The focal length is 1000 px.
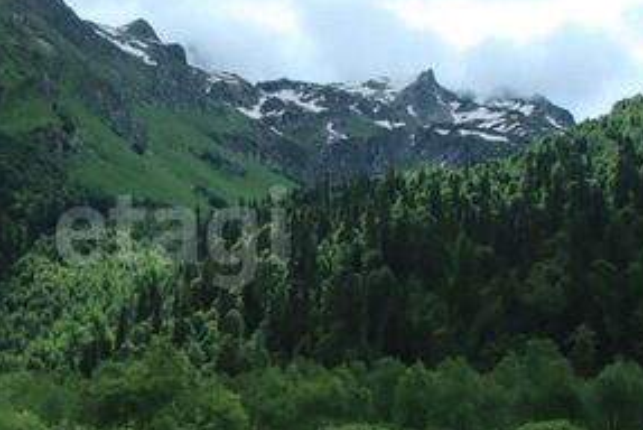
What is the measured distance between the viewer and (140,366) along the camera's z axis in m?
68.6

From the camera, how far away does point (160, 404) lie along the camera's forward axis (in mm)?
65012

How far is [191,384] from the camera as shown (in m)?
65.8

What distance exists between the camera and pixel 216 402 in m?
62.3

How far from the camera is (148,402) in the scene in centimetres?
6509
